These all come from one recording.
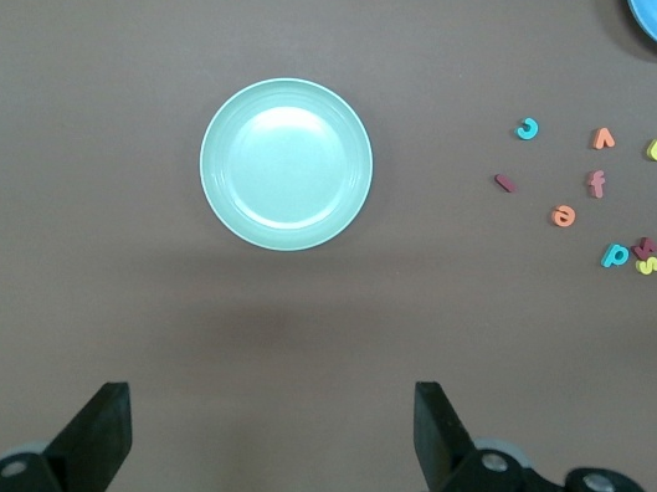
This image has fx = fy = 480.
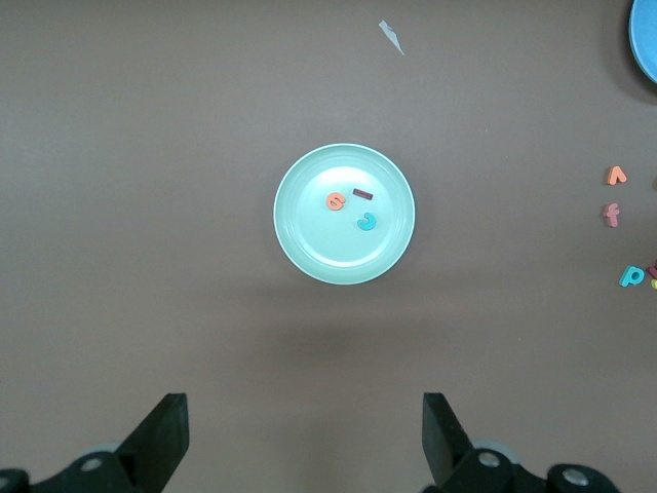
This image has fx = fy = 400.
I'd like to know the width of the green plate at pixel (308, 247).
Roughly 198 mm.
